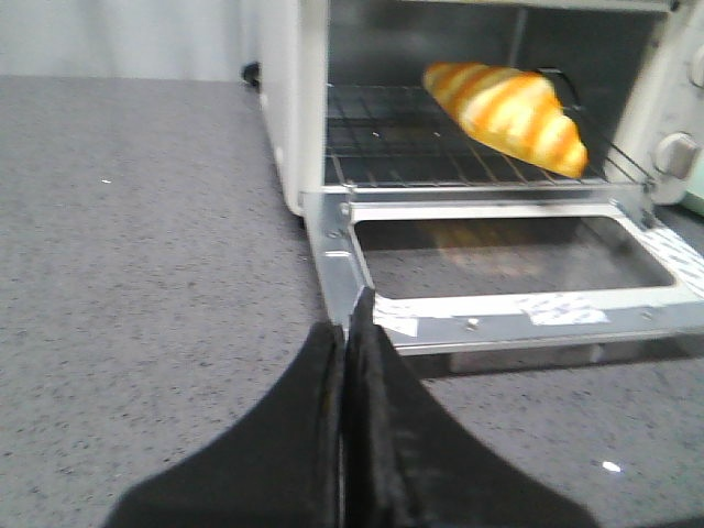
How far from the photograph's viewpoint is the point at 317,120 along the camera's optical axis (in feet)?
1.26

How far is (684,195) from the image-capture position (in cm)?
52.9

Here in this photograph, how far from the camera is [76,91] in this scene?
65.4 cm

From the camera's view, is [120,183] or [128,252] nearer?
[128,252]

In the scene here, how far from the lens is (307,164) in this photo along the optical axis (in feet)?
1.33

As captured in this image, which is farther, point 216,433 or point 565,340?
point 565,340

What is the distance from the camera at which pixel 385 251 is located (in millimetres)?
438

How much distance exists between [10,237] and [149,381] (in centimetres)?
19.2

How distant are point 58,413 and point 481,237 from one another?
0.34m

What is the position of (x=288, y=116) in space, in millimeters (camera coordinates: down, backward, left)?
(-87, -381, 45)

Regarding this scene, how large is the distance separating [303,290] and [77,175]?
256 millimetres

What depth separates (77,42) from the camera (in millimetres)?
669

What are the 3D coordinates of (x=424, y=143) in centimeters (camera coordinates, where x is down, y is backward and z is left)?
(-9.8, -54.9, -7.2)

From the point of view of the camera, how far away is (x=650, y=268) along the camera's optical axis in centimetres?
40.9

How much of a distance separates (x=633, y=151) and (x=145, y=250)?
40.4 centimetres

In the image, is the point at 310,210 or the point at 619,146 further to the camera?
the point at 619,146

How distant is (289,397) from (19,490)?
237mm

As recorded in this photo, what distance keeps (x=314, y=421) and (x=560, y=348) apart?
0.974 ft

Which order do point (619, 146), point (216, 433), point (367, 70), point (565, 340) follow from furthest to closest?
point (367, 70)
point (619, 146)
point (565, 340)
point (216, 433)

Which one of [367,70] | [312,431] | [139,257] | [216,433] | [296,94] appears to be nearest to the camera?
[312,431]

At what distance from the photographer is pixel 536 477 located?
0.28 metres

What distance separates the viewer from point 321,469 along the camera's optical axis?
0.07 metres

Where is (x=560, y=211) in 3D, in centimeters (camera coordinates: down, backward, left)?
(-2.3, -44.7, -17.1)
